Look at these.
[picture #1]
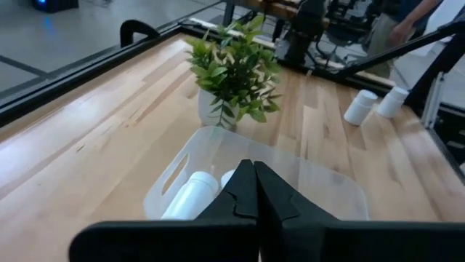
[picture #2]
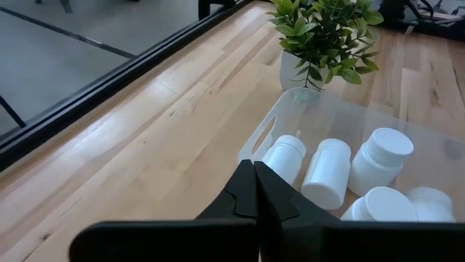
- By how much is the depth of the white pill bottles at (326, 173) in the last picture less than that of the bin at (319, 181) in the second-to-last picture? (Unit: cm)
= 12.6
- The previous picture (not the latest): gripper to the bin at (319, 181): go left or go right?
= right
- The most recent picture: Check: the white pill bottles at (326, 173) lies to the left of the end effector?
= Nope.
